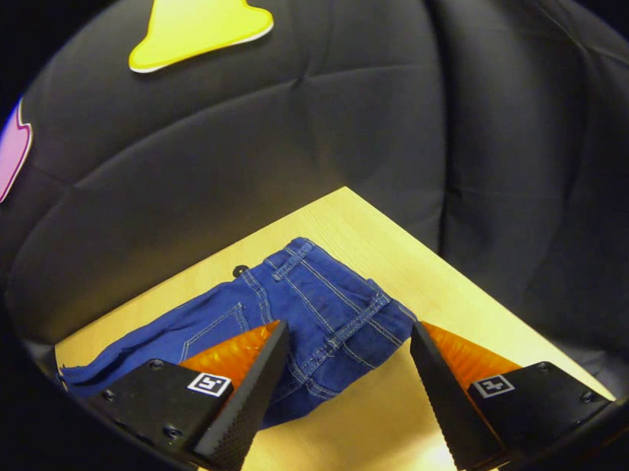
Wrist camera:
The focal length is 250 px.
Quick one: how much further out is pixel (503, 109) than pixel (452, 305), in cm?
7.0 cm
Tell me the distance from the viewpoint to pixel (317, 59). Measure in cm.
25.8 cm
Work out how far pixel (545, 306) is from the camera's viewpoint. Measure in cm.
38.6 cm
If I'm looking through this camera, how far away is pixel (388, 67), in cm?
29.8 cm
